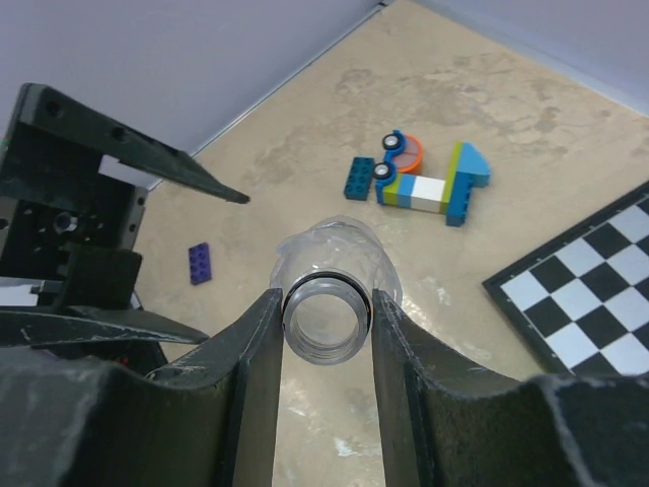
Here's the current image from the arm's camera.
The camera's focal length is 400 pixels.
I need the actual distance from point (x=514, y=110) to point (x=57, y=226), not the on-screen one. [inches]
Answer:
It comes to 22.6 inches.
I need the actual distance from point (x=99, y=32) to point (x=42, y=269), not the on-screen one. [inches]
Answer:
It comes to 19.3 inches.
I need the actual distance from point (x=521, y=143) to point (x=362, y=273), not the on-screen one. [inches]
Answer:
It comes to 19.4 inches.
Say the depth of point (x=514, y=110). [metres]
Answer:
Somewhere near 0.572 metres.
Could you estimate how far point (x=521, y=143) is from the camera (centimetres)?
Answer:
It's about 54.5 centimetres away.
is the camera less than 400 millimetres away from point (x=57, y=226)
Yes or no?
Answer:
yes
